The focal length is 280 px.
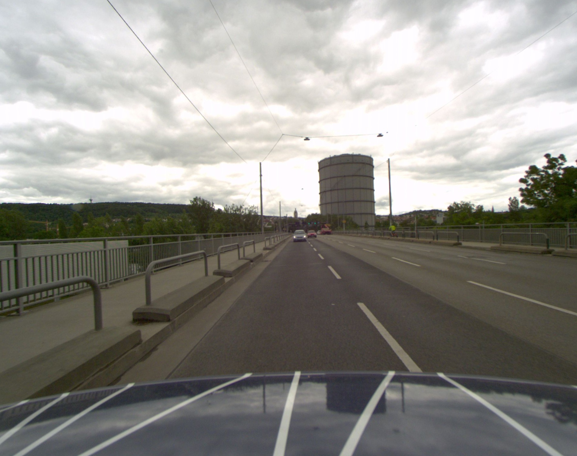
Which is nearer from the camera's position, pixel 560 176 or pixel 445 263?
pixel 445 263

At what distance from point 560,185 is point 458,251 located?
6.74m

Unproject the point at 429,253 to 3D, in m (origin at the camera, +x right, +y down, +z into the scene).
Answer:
(8.20, 1.48, 15.91)

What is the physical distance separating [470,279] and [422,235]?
24.3 m

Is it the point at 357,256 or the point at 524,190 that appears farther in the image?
the point at 524,190

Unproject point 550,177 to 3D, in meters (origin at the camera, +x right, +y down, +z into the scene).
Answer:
(15.24, -2.95, 15.67)

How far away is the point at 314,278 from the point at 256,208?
36478 millimetres

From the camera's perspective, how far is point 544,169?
55.4 ft

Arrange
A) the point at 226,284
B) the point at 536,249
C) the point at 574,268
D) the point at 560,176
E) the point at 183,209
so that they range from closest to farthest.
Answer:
the point at 226,284 < the point at 574,268 < the point at 536,249 < the point at 560,176 < the point at 183,209

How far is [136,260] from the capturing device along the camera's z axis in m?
8.75

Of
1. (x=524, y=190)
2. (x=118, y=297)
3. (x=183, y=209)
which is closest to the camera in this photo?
(x=118, y=297)

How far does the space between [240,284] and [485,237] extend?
64.2ft

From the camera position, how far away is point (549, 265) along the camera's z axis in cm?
1022

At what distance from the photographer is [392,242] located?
27.5 meters

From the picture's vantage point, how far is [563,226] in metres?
16.0

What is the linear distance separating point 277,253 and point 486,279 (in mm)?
14216

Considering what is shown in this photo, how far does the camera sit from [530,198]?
19.2 m

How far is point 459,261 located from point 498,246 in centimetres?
771

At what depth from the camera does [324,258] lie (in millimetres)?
15264

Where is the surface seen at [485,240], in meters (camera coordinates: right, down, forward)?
(14.49, 0.94, 19.89)

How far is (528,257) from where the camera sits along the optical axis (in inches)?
493

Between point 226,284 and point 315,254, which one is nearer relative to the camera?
point 226,284

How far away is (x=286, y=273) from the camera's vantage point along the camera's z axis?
418 inches
